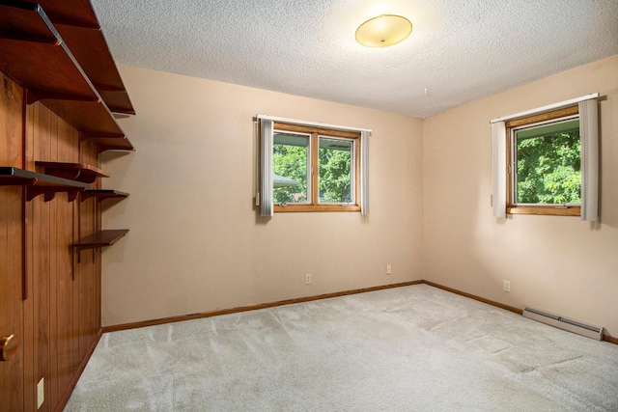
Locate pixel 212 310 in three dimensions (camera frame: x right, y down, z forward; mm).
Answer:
(-1005, 1091, 3158)

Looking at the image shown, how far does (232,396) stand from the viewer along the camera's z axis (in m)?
1.84

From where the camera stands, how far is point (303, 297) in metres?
3.64

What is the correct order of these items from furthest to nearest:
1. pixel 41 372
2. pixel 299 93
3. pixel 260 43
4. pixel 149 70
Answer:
pixel 299 93
pixel 149 70
pixel 260 43
pixel 41 372

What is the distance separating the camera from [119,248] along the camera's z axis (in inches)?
111

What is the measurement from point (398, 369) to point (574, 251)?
2.13 meters

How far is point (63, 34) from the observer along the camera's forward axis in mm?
1488

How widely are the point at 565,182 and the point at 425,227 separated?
1792 mm

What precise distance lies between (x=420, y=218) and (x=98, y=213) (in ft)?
13.1

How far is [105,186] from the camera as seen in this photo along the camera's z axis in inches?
109

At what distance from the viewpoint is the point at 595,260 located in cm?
271

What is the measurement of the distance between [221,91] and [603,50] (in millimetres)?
3443

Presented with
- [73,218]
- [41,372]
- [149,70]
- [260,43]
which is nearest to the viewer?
[41,372]

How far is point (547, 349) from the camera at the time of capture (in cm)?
243

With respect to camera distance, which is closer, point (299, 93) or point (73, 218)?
point (73, 218)

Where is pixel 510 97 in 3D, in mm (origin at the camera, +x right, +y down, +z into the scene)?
(2233, -1199, 3348)

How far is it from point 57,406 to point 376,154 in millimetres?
3853

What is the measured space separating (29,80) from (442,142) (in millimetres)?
4228

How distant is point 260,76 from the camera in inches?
121

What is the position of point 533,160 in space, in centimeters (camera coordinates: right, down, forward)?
(243, -49, 326)

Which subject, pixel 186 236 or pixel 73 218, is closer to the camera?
pixel 73 218

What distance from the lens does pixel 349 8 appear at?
198cm

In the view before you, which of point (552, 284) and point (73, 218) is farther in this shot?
point (552, 284)
